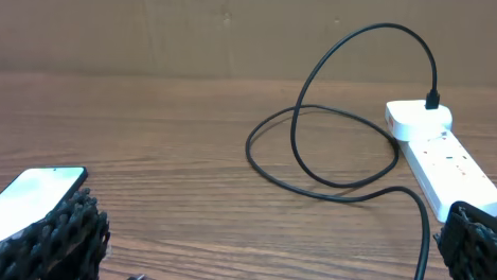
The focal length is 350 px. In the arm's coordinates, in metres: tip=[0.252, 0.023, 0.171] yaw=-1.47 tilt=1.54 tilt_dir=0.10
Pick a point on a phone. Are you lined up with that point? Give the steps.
Phone: at (43, 185)
Going straight down, the gripper lands: below the image
Error right in the image ≈ -0.262 m
Error up in the image ≈ 0.214 m
Image right, in the arm's axes = (cos(yaw), sin(yaw)) = (cos(-1.47), sin(-1.47)) = (0.101, -0.995)
Image up, in the arm's axes = (-sin(yaw), cos(yaw)) = (0.995, 0.101)
Move = error right · image right + error up · image up = -0.262 · (0.101, -0.995) + 0.214 · (0.995, 0.101) = (0.186, 0.282) m
New position = tip + move = (0.252, 0.023) + (0.186, 0.282) = (0.438, 0.305) m
Length of the move = √(0.186² + 0.282²) = 0.338 m
Lined up (within 0.02 m)? 0.338 ≥ 0.02, so no
